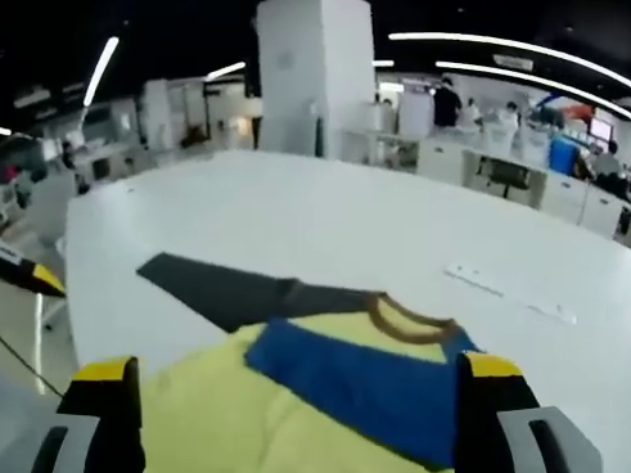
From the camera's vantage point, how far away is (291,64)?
2629 mm

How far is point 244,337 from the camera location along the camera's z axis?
1.095 feet

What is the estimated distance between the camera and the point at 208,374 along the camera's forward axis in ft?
0.92

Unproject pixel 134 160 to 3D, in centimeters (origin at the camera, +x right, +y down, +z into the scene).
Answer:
(-359.4, -156.0, 443.8)

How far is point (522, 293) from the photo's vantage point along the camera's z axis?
0.39m

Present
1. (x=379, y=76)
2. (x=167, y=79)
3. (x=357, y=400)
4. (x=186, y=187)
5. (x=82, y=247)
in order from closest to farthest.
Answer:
(x=357, y=400) → (x=82, y=247) → (x=186, y=187) → (x=167, y=79) → (x=379, y=76)

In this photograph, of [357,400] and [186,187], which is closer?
[357,400]

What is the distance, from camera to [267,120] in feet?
9.89

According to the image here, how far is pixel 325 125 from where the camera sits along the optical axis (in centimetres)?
268.3

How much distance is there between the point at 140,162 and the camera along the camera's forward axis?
4.55 metres

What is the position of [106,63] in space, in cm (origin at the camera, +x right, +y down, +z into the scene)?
(-380.6, -327.5, 315.4)

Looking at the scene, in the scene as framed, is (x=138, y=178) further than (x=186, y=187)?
Yes

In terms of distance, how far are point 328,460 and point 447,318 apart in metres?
0.27

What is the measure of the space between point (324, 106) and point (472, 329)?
2.71 metres

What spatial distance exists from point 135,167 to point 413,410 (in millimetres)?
5840

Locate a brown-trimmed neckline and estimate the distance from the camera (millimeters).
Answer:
(410, 318), 369 millimeters

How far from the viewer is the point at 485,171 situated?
284.7 cm

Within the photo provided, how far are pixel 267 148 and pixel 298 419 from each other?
126.45 inches
